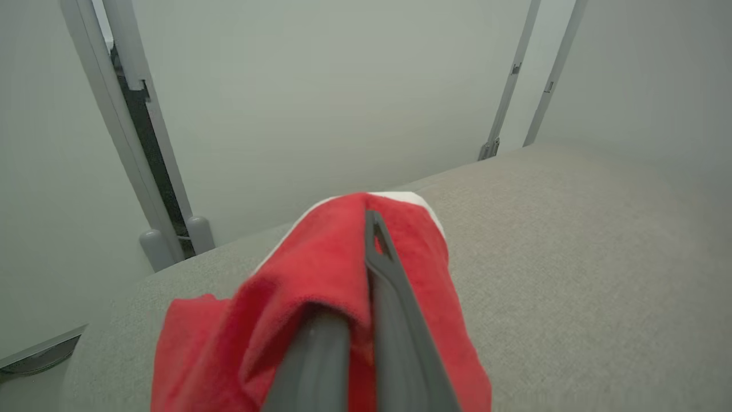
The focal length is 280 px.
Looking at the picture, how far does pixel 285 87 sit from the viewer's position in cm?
52.3

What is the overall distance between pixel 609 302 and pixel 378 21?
0.60 metres

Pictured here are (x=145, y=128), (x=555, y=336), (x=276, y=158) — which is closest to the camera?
(x=555, y=336)

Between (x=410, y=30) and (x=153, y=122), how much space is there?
543 millimetres

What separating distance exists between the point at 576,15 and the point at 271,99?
893mm

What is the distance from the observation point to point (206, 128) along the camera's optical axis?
18.84 inches

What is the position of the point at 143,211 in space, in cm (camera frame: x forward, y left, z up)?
(48.3, 39.1, -1.5)

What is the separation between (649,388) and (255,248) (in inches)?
15.61

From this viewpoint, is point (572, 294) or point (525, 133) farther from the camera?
point (525, 133)

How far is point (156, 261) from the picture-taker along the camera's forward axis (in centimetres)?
53.6

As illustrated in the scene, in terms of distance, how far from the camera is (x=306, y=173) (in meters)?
0.66

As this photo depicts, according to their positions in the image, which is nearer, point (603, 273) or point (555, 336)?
point (555, 336)

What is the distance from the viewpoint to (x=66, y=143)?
374mm

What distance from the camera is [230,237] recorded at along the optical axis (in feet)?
2.03

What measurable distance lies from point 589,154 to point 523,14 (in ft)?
1.67

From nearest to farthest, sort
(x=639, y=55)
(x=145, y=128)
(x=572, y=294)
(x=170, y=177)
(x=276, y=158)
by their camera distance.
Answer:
1. (x=572, y=294)
2. (x=145, y=128)
3. (x=170, y=177)
4. (x=276, y=158)
5. (x=639, y=55)

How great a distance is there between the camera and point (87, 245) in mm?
450

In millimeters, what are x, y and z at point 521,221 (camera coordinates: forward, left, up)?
(375, -215, -25)

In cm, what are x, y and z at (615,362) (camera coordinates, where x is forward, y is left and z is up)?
(22.0, -21.2, -13.4)

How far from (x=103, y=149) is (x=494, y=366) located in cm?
57.2

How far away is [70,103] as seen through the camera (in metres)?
0.36

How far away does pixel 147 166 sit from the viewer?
0.46m

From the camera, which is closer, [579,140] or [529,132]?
[579,140]
